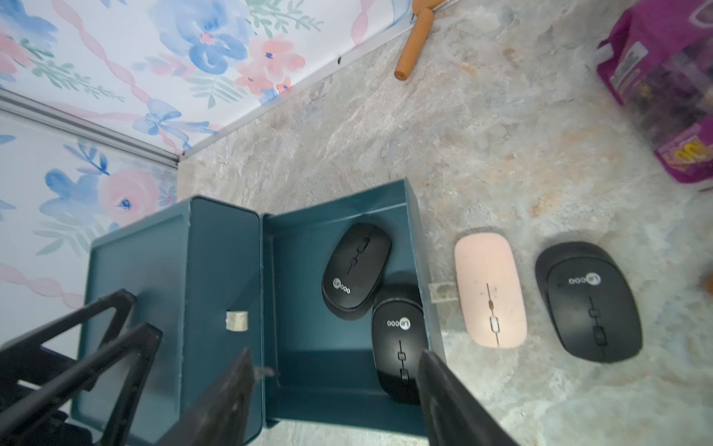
- what's the forward distance to the pink mouse at 489,290 from the fingertips along the approach axis
1: 27.2 centimetres 2: 14.2 centimetres 3: 7.4 centimetres 4: 52.3 centimetres
- 2
- gripper to the black mouse at 588,301: go left or go right?
1: left 2: right
- 2
- Would a move to the left bring the gripper in line with the pink mouse at 489,290?
1: No 2: Yes
- 1
- What forward advance puts the fingertips level with the black mouse at 588,301?
1: 17.9 centimetres 2: 10.6 centimetres 3: 6.3 centimetres 4: 30.1 centimetres
- 2
